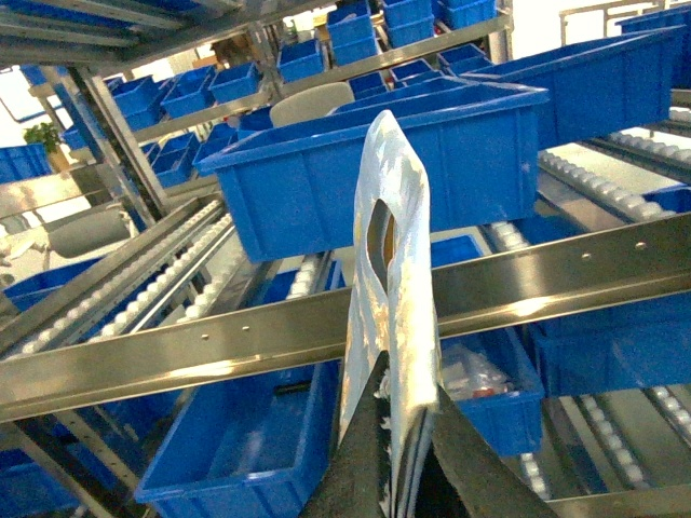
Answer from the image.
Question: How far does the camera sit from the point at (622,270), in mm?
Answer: ~510 mm

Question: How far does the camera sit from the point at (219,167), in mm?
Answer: ~653 mm

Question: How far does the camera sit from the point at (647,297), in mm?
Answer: ~504 mm

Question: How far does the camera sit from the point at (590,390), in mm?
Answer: ~898 mm

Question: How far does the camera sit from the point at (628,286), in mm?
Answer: ~505 mm

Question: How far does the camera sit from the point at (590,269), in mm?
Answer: ~510 mm

